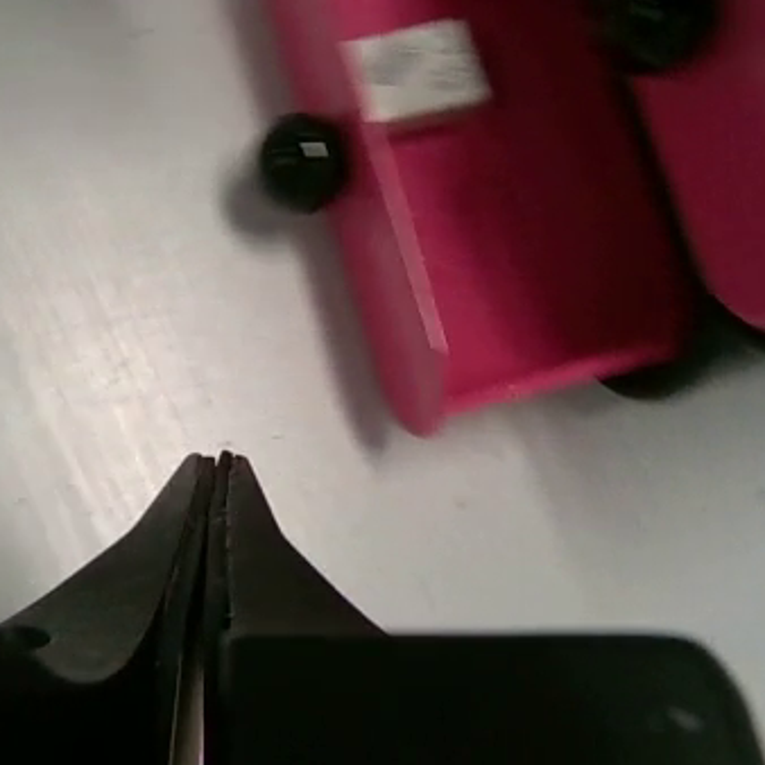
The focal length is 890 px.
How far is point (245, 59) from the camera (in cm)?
29.7
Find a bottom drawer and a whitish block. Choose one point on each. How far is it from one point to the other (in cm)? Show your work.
Bottom drawer: pixel (526, 207), depth: about 30.9 cm
Whitish block: pixel (413, 71), depth: about 28.5 cm
Gap across the image: about 5.9 cm
Depth gap = 30.9 - 28.5 = 2.4 cm
Straight-line distance = sqrt(gap across the image^2 + depth gap^2) = sqrt(5.9^2 + 2.4^2) = 6.4 cm
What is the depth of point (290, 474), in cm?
27.1
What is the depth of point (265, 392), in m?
0.275
